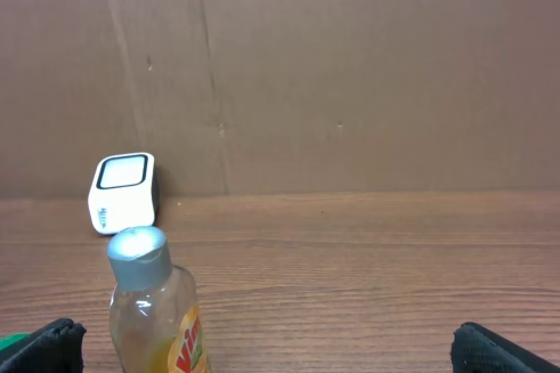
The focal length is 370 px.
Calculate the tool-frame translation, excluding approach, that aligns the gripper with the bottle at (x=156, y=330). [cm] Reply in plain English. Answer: To line the gripper up with the bottle at (x=156, y=330) in its own frame, it should move 6.6 cm left and 7.6 cm down.
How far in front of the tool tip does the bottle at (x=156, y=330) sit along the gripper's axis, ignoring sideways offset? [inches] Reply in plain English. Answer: Projected onto the approach axis, the distance from the fingertips to the bottle at (x=156, y=330) comes to 3.3 in.
